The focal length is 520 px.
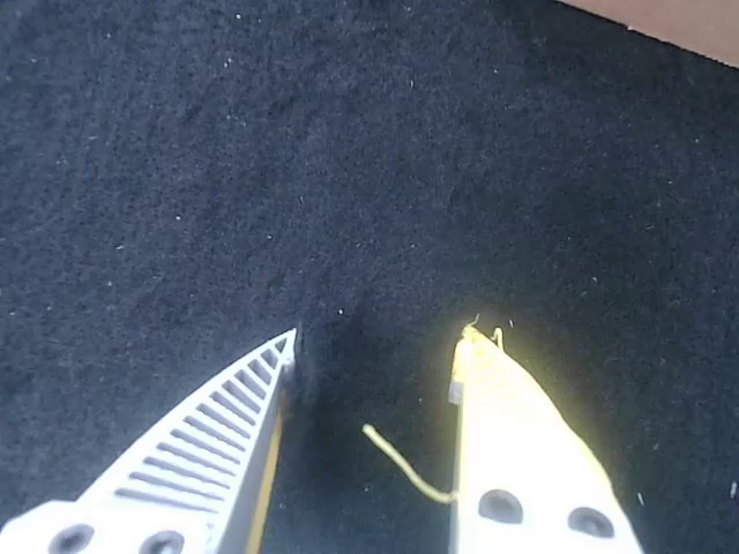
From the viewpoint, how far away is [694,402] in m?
0.159

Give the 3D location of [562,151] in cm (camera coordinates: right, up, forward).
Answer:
(6.8, 3.9, 17.3)

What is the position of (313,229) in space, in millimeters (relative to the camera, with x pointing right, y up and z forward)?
(-14, 13, 166)

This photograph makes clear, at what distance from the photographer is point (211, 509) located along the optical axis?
8.7 centimetres

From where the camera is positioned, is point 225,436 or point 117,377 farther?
point 117,377

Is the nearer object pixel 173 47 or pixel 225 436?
pixel 225 436

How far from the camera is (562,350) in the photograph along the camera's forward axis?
0.160 meters

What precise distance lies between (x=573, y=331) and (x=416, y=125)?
0.270ft

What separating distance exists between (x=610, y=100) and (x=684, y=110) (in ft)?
0.084

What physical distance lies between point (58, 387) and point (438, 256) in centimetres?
12.0

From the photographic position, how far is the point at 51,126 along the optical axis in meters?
0.170

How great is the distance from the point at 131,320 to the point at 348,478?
8.0cm

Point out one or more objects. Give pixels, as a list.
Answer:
- box (693, 17)

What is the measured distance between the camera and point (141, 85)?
0.572ft

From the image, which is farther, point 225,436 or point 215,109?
point 215,109

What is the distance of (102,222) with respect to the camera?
165mm

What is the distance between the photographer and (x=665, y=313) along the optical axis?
164 millimetres

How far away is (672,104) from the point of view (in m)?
0.179
